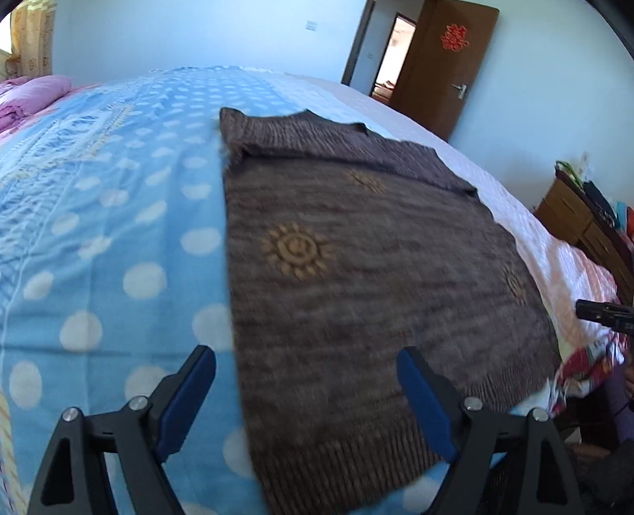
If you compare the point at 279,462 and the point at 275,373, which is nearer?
the point at 279,462

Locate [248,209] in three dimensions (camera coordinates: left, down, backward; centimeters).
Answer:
(5.7, -4.1, -21.7)

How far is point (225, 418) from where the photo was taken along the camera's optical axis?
0.106 metres

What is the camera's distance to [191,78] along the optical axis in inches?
27.22

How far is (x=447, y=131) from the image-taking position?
82.58 inches

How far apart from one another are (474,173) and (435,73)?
7.569 feet

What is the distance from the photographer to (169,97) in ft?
1.563

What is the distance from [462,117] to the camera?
199.6 cm

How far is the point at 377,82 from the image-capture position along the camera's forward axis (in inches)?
148.05

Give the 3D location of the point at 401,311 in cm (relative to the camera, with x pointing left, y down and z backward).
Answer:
(-6.1, 3.8, -18.0)

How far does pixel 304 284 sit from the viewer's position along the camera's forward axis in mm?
174

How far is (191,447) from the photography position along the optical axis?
0.090 meters

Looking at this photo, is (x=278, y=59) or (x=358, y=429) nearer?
(x=358, y=429)

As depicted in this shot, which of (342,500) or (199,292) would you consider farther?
(199,292)

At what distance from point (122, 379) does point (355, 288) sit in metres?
0.158

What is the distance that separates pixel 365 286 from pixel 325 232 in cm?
5.8

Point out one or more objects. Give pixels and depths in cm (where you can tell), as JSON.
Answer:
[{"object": "brown knit sweater", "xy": [355, 287], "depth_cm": 18.4}, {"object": "open door", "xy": [445, 61]}, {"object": "dresser", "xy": [584, 226]}, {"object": "bed", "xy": [95, 243], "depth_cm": 15.0}, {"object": "folded blanket", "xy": [13, 104]}]

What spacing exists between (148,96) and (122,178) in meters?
0.455
